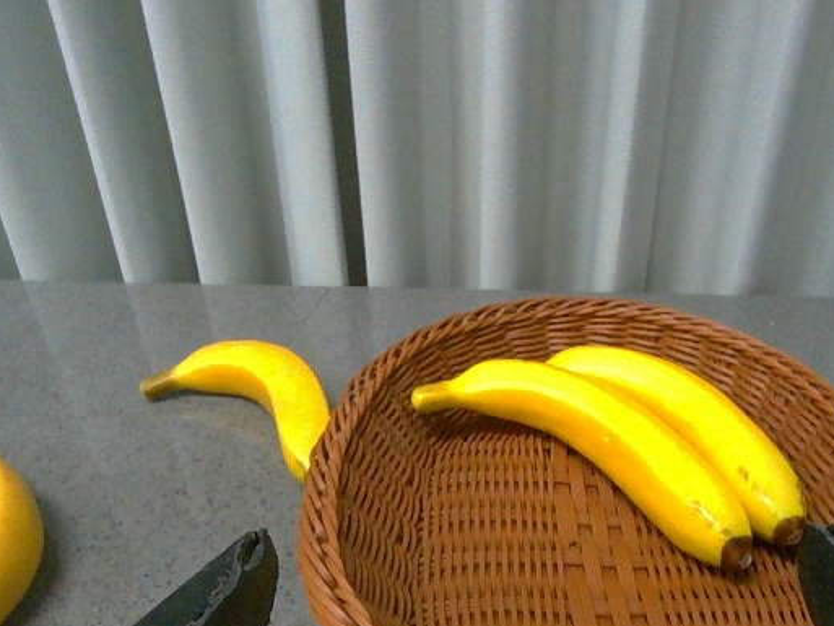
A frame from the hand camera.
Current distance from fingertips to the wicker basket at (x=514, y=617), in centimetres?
19 cm
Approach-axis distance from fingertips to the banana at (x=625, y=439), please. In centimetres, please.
20 cm
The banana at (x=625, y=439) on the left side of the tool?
no
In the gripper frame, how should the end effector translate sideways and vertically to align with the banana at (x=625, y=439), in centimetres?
7 cm right, 11 cm down
